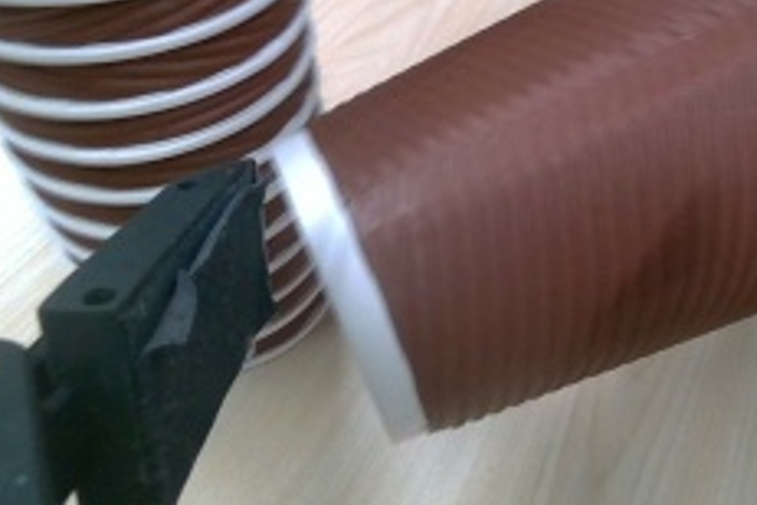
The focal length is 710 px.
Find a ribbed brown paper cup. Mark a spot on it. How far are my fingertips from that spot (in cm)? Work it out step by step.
Where the fingertips would meet: pixel (516, 201), depth ≈ 11.4 cm
Ribbed brown paper cup: pixel (535, 195), depth ≈ 12.5 cm
Ahead = object depth - fingertip depth = 12.5 - 11.4 = 1.1 cm
Right of the fingertips ≈ 0.4 cm
Down from the fingertips ≈ 0.0 cm
Distance = √(ahead² + right² + down²) = √(1.1² + 0.4² + 0.0²) = 1.2 cm
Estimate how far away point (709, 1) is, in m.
0.134
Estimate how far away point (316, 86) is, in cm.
21.0
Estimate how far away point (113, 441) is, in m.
0.068
